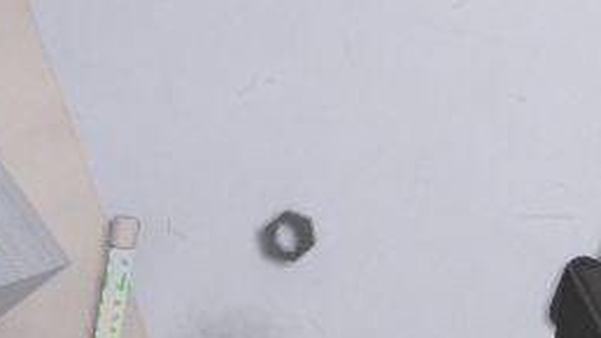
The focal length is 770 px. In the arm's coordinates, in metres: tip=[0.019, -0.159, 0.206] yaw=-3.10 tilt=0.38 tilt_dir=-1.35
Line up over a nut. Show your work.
Nut: at (278, 245)
Going straight down, the gripper lands at: (342, 214)
Gap right in the picture ≈ -0.022 m
Gap up in the picture ≈ -0.012 m
Picture right, in the arm's axes = (cos(yaw), sin(yaw)) = (cos(-3.10), sin(-3.10)) = (-0.999, -0.042)
Picture up, in the arm's axes = (-sin(yaw), cos(yaw)) = (0.042, -0.999)
Move = gap right * picture right + gap up * picture up = -0.022 * (-0.999, -0.042) + (-0.012) * (0.042, -0.999) = (0.021, 0.013) m
New position = tip + move = (0.019, -0.159) + (0.021, 0.013) = (0.040, -0.146) m
Length of the move = sqrt(0.021^2 + 0.013^2) = 0.025 m
Lined up to begin with (within 0.02 m)? 0.025 >= 0.02, so no
